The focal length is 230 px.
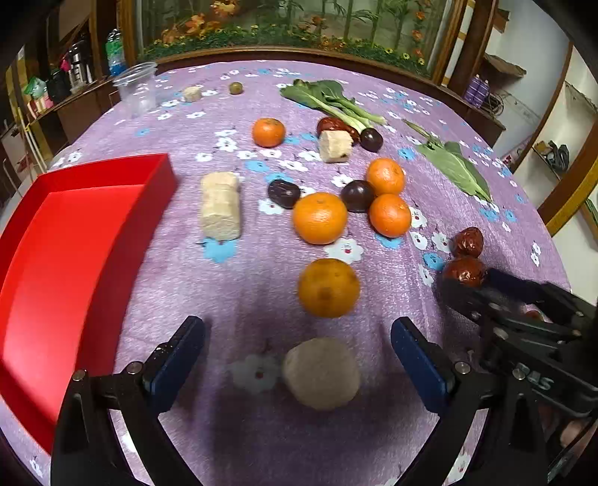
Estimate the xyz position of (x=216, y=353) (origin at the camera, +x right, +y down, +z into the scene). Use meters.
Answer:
(-0.045, 0.055, 0.111)

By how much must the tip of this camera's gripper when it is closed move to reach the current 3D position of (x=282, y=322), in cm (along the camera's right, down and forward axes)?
(-0.9, 0.5, -0.5)

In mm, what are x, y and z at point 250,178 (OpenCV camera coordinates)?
(-41, -63, 186)

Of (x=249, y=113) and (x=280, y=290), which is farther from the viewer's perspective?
(x=249, y=113)

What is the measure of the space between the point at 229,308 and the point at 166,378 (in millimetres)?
63

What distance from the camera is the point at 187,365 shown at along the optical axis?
0.274 feet

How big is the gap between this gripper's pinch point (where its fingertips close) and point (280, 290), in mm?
17

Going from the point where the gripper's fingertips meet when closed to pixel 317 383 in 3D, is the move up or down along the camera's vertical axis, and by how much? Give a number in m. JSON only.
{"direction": "down", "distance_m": 0.020}

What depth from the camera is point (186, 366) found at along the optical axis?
8.2 cm

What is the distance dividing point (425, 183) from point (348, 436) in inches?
9.66

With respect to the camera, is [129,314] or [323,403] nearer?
[323,403]

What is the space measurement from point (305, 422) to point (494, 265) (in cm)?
21.9

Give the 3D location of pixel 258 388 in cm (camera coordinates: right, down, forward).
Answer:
(-2.1, 7.1, 10.3)

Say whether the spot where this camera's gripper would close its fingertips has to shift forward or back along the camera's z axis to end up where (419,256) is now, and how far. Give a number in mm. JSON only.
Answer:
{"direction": "forward", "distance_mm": 32}

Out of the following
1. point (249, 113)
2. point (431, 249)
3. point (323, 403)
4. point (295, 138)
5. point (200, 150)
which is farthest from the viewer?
point (249, 113)

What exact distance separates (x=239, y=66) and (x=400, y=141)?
44.8 centimetres

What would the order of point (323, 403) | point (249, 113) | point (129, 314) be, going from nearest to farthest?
point (323, 403) → point (129, 314) → point (249, 113)

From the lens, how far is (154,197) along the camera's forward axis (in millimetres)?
139

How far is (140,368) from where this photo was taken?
0.061 m

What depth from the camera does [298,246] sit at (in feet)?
0.506

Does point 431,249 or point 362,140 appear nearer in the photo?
point 431,249

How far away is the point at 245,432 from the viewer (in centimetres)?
8.9

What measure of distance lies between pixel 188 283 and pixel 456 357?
0.613ft

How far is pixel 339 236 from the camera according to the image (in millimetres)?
150

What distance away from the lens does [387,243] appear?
0.546 ft

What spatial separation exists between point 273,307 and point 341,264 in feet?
0.151

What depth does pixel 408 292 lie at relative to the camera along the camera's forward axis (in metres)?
0.143
